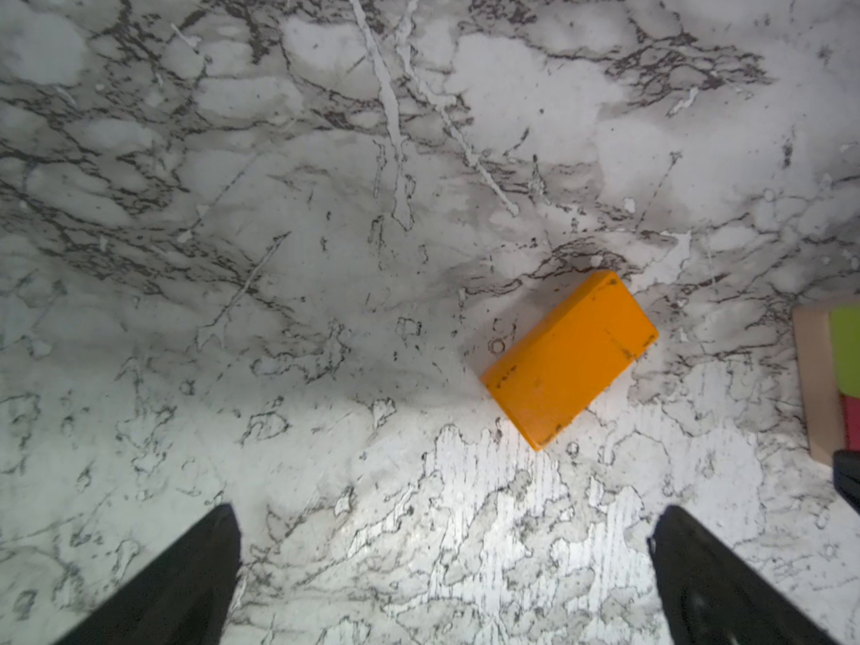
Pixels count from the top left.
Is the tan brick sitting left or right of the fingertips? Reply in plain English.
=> I'm going with right.
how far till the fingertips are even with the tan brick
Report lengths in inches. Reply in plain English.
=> 2.8 inches or so.
